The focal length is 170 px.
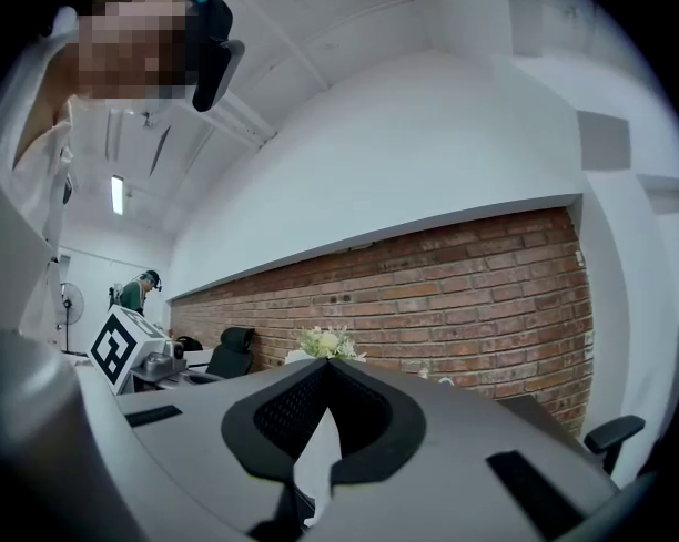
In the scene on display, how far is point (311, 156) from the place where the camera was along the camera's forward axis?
0.928 meters

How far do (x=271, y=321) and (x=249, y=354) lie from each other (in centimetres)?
23.3

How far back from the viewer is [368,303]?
711 millimetres

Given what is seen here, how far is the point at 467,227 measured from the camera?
1.878ft

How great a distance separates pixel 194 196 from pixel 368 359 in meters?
3.403

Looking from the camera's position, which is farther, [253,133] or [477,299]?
[253,133]

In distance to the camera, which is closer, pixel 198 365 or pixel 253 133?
pixel 198 365

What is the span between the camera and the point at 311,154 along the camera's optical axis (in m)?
0.934

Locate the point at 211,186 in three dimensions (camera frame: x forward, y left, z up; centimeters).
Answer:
(205.3, 197.1, 132.4)

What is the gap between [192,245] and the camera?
1.860 metres

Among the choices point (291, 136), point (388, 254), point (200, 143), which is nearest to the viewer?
point (388, 254)

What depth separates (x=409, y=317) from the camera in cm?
61.8

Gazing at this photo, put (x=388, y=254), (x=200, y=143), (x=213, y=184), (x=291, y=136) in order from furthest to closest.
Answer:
(x=213, y=184)
(x=200, y=143)
(x=291, y=136)
(x=388, y=254)

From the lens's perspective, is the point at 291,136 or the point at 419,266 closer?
the point at 419,266

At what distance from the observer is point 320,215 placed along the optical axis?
2.542 ft

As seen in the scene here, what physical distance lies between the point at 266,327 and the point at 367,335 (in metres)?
0.660

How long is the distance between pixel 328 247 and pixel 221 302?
126.9cm

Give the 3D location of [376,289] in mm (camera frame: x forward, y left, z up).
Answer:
(707, -160, -81)

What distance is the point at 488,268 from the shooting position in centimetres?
50.9

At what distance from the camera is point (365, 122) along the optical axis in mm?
778

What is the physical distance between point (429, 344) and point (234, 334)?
111.6 cm

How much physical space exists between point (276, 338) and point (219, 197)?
1.809m

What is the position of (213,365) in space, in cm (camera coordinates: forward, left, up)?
(88.3, 86.0, -64.4)
